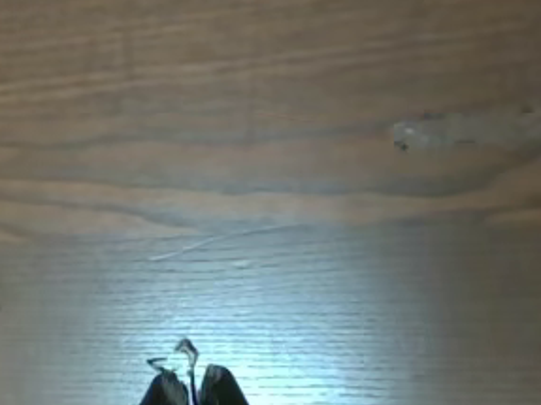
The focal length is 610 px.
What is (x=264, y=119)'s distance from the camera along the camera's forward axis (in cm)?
31.0

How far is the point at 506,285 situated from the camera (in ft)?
1.023

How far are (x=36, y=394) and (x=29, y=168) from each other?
141 millimetres

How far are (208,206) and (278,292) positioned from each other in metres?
0.059

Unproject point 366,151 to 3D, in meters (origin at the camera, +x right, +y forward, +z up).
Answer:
(0.045, 0.307, 0.025)

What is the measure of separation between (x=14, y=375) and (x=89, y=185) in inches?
5.29

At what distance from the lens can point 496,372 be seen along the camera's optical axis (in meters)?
0.321

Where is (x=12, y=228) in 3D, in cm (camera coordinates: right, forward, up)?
(-15.0, 33.8, -1.5)

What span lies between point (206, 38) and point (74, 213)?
0.395 feet

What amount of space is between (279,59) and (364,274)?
11.5cm

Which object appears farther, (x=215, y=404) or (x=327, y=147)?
(x=327, y=147)

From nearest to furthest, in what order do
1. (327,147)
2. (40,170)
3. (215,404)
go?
(215,404)
(327,147)
(40,170)

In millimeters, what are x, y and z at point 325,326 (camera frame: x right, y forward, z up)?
(27, 327, -65)

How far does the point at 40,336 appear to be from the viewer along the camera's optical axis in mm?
350

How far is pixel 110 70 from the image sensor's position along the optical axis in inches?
12.34

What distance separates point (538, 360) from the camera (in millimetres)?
317

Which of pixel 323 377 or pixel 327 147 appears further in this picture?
pixel 323 377

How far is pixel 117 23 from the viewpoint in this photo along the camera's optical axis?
0.308 metres

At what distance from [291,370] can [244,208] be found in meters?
0.092

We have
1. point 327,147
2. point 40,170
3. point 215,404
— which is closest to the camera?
point 215,404

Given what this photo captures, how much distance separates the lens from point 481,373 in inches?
12.68

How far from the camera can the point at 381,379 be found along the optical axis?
32.9cm
